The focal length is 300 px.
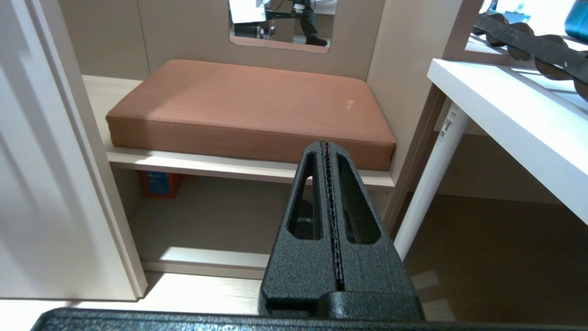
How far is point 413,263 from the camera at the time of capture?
1018mm

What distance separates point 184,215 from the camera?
100.5 centimetres

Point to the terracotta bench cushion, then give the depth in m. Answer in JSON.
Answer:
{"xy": [248, 105], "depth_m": 0.761}

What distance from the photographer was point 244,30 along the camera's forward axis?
959 millimetres

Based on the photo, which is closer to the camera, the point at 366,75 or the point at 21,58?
the point at 21,58

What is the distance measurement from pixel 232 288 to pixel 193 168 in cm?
42.0

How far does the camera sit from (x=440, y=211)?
1.23 m

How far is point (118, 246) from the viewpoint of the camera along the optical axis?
2.297 ft

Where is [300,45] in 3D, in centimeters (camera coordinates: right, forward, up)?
(1.6, 98.5, 40.6)

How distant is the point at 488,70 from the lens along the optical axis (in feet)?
1.65

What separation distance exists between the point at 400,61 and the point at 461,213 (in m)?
0.82

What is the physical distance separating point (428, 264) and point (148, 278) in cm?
91.4

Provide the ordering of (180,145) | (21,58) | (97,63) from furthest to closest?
(97,63), (180,145), (21,58)

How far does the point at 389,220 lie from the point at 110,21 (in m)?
1.05

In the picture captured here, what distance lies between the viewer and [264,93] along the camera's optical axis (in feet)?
2.73

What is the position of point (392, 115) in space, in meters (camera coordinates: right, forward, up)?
(0.245, 0.745, 0.132)

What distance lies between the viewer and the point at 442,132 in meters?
0.54

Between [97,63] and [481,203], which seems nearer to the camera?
[97,63]
